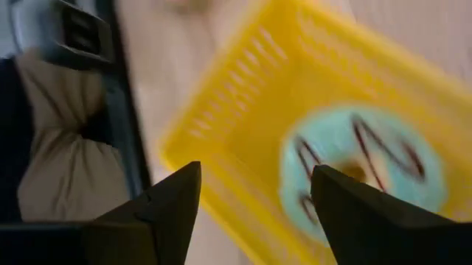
How far left/right must the TCP travel to sit in line with the basket located at x=243, y=110 (millimetres)?
5 millimeters to the left

If we only count the gripper's forward direction, how far is the basket located at x=243, y=110 from the fingertips (millimetres)?
about 68 millimeters

by how far is the basket located at x=243, y=110 above or below the gripper axis in the wrist cam image
Report lengths in millimetres.
10 millimeters up

